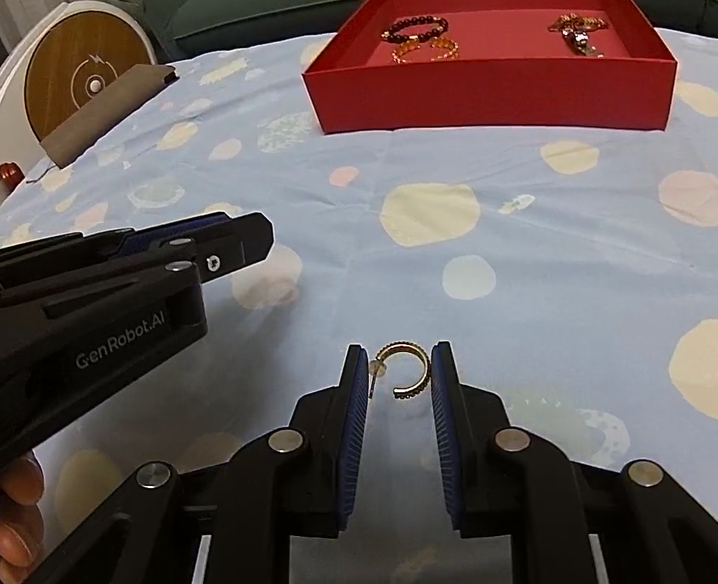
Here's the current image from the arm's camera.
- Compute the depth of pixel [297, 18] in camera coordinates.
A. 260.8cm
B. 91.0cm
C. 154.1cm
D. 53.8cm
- B. 91.0cm
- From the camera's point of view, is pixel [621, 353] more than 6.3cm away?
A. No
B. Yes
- B. Yes
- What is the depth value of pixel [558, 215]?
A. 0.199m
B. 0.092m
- A. 0.199m
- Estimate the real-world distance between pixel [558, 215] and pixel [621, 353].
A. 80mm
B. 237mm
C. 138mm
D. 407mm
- A. 80mm
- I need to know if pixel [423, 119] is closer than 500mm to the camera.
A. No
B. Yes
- B. Yes
